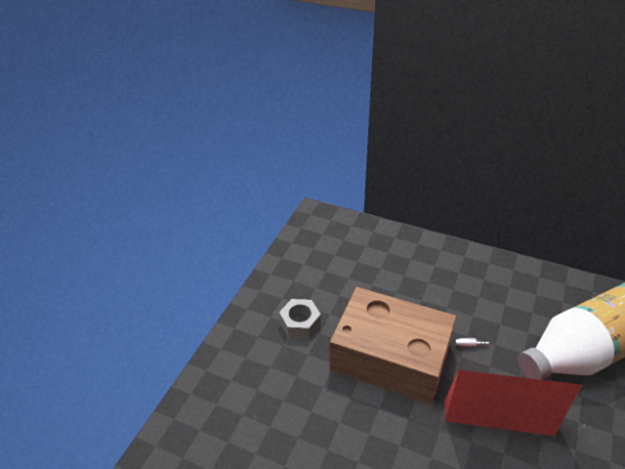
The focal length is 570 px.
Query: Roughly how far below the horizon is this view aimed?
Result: 43 deg
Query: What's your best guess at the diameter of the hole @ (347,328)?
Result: 9 millimetres
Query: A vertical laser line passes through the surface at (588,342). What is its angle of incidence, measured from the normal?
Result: 39 deg
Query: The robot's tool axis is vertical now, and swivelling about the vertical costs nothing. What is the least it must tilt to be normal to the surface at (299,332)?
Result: 89 deg
